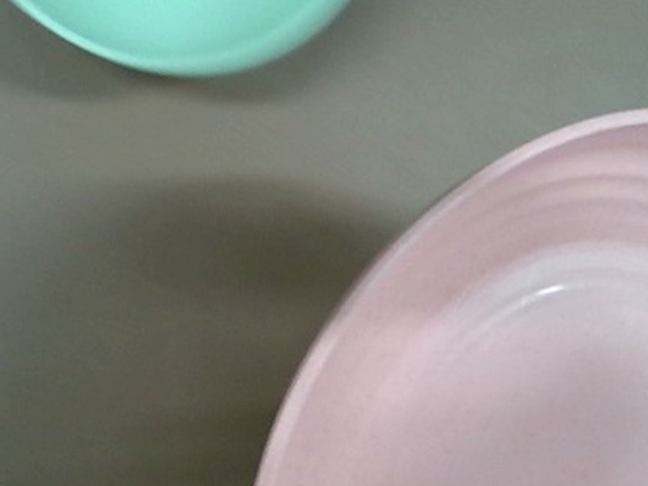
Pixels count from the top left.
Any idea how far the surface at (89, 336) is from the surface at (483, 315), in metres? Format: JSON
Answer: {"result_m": 0.17}
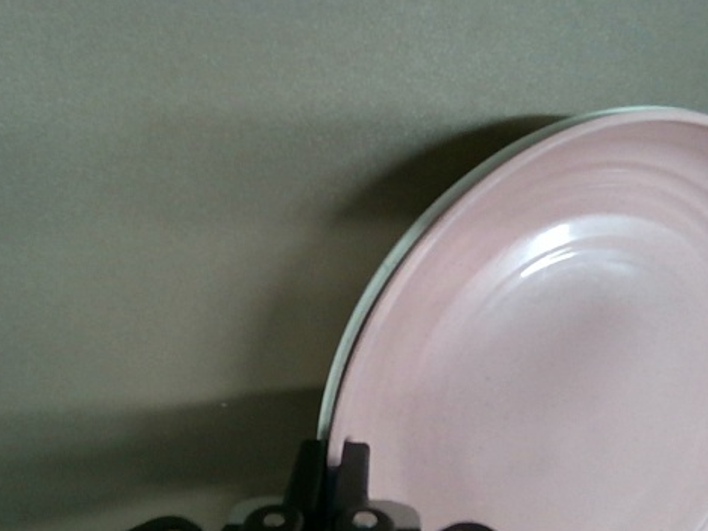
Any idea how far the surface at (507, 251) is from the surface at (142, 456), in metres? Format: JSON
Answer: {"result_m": 0.12}
